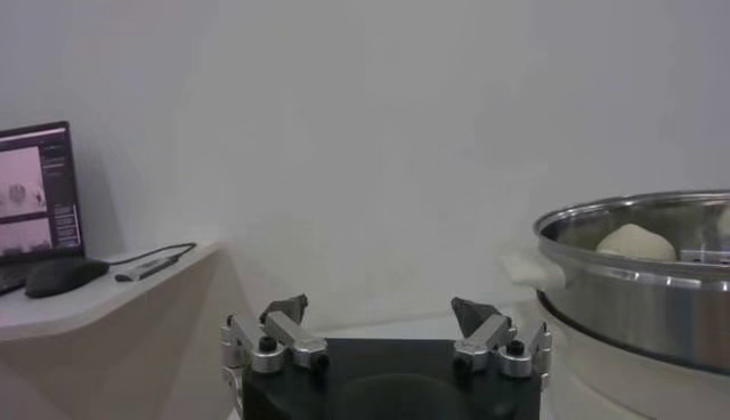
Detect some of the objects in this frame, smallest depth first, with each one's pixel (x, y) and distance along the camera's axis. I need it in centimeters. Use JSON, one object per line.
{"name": "silver metal steamer pot", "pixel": [679, 312], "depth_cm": 25.2}
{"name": "black computer mouse", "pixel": [62, 275], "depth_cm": 50.4}
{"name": "black usb cable", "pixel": [140, 272], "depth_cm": 51.6}
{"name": "laptop", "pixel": [40, 220], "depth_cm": 68.9}

